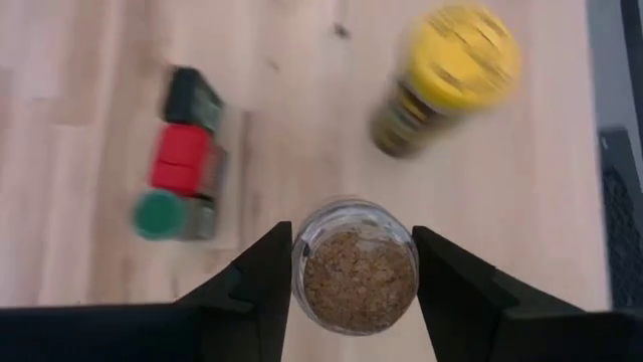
If the arm picks up the yellow-lidded jar at (463, 63) and sets it down on the small jar at (356, 276), is its sideways motion in the image leftward? Answer: Yes
Cropping steadily from the left border, which object starts losing pixels first: the small jar at (356, 276) or the yellow-lidded jar at (463, 63)? Answer: The small jar
